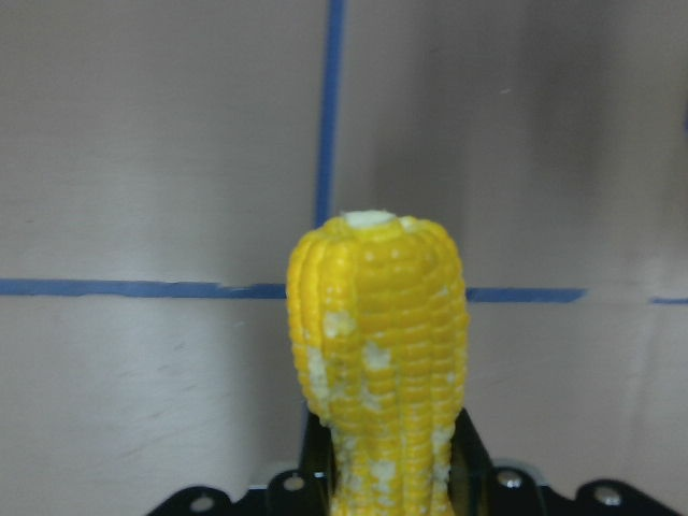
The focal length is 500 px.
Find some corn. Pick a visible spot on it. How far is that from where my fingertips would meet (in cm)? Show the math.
Where the fingertips would meet: pixel (385, 438), depth ≈ 16.0 cm
Corn: pixel (376, 298), depth ≈ 11.5 cm
Ahead = object depth − fingertip depth = 11.5 − 16.0 = -4.5 cm
Right of the fingertips ≈ -0.6 cm
Down from the fingertips ≈ -4.9 cm
Distance = √(ahead² + right² + down²) = √((-4.5)² + (-0.6)² + (-4.9)²) = 6.7 cm
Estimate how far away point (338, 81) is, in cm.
29.3
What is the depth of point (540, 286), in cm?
33.5
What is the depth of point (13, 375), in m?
0.30
